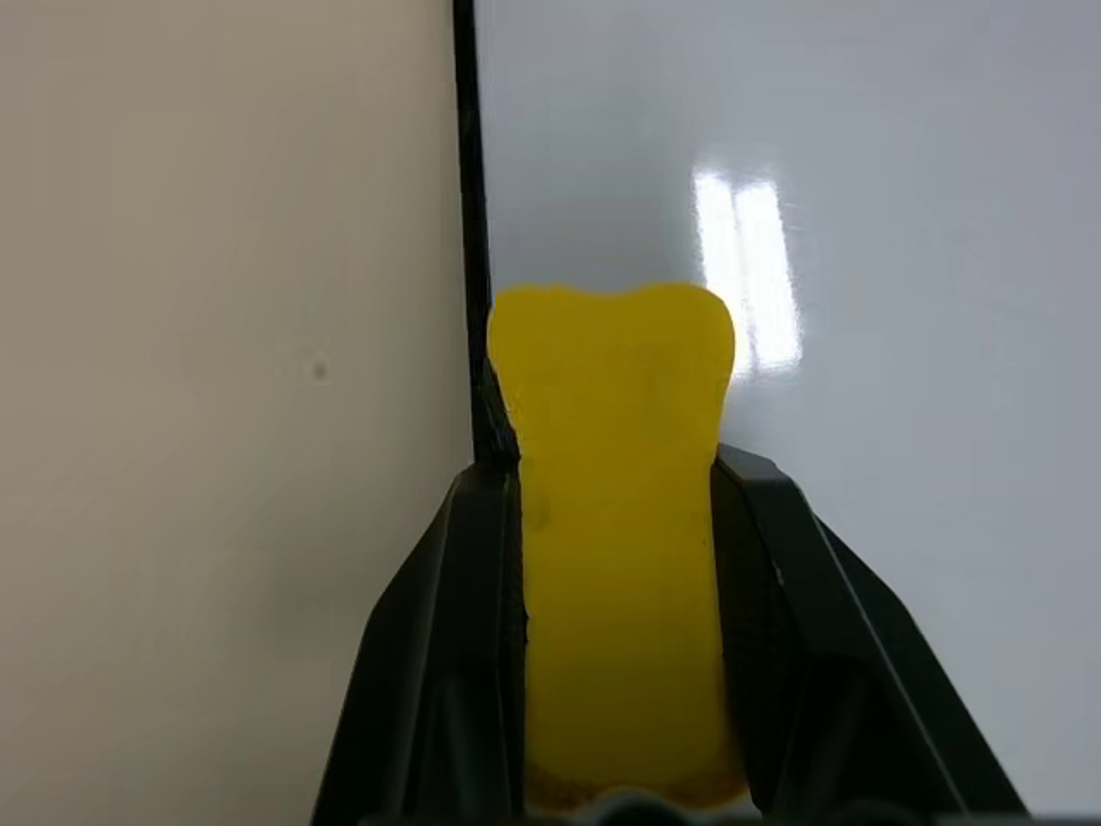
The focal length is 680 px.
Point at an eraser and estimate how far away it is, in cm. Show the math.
Position in the image: (616, 518)
Opposite edges: (610, 293), (621, 787)
Size in the image = √((621 - 610)² + (787 - 293)²) = 494 px
True size ≈ 5.8 cm
Depth = focal length × true size / size in the image = 680 × 5.8 / 494 = 8.0 cm
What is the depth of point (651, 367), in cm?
8.7
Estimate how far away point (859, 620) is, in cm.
6.3
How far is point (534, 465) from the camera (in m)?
0.083
